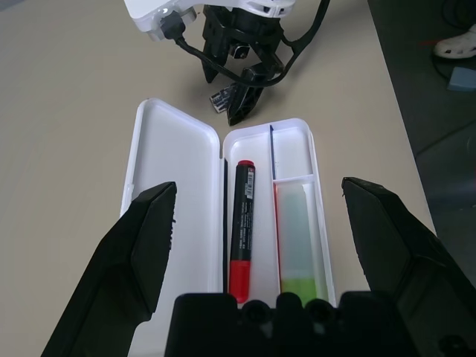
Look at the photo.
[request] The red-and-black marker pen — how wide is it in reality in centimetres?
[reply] 1.7
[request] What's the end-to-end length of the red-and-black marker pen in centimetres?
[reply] 12.4
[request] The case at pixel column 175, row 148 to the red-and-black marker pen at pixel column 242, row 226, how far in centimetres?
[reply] 8.9
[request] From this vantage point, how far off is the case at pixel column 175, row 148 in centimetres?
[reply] 25.9
